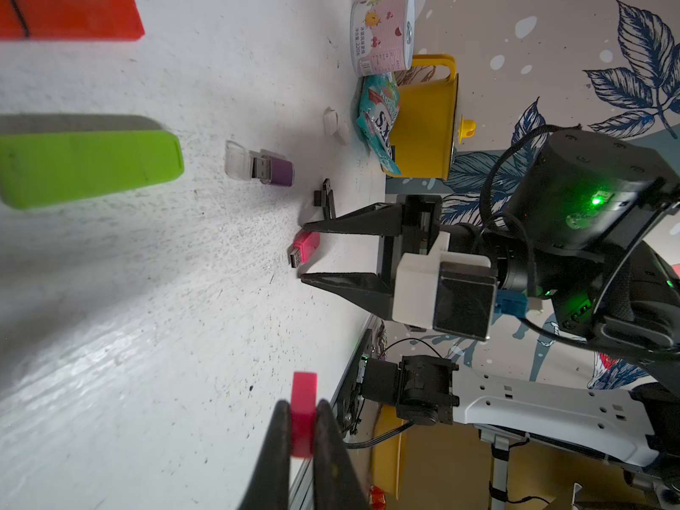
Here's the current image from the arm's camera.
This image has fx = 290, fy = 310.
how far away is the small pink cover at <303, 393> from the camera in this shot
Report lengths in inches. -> 3.7
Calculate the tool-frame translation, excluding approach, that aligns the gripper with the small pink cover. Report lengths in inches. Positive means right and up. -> (0.0, 0.2)
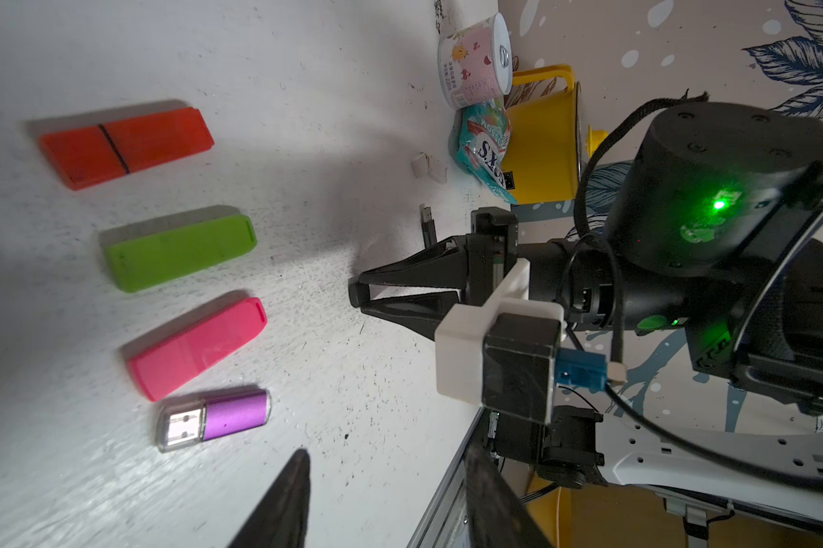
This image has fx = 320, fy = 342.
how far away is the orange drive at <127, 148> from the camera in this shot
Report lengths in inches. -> 4.6
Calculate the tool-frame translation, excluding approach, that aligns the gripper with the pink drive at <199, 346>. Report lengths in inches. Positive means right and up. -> (-3.1, 0.1)
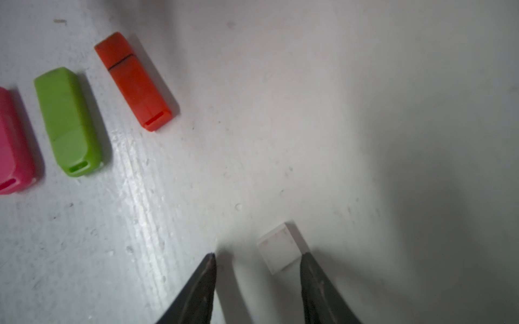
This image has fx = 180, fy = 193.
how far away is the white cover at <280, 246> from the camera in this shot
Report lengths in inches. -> 3.8
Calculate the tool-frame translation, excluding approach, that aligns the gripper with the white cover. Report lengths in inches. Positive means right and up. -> (0.5, 0.2)
